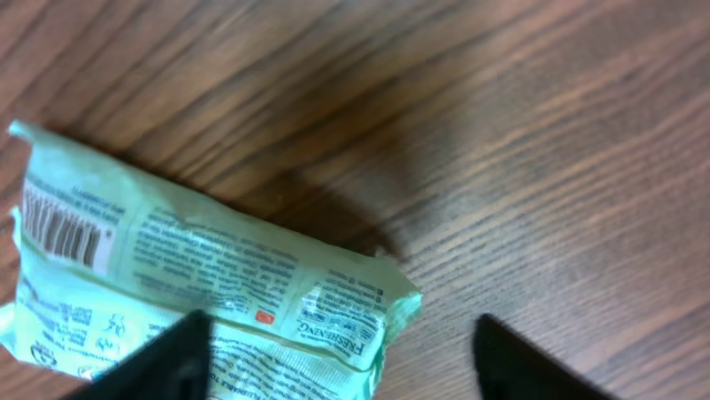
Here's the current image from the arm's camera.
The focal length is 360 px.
Determine whether the gripper is lined up with the barcode to a tolerance of 4 cm. Return a boolean.
false
What's the lateral misalignment of the green packet relative to the jaws? Answer in cm.
5.8 cm to the left
In gripper-forward terms, how far away is the barcode from the tips? Answer in cm.
1.2 cm
how far in front of the tool tip is the green packet, along the approach
Answer in cm.
1.1 cm
